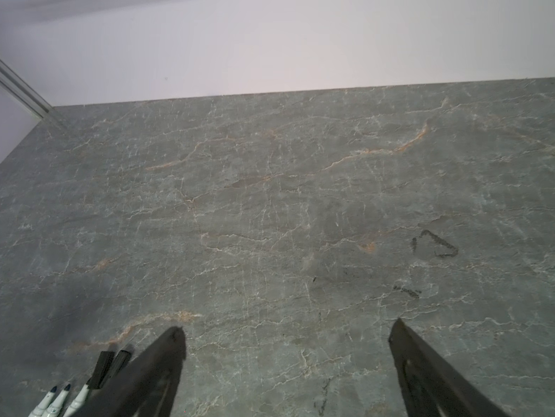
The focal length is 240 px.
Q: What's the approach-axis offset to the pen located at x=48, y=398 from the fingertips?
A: ~3.5 inches.
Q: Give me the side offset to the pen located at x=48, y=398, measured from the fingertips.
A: Left by 10.5 inches.
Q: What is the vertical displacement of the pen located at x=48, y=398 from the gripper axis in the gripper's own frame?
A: Down by 8.5 inches.
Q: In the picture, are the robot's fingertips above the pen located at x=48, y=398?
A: Yes.
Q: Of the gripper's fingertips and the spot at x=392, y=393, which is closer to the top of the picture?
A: The gripper's fingertips.
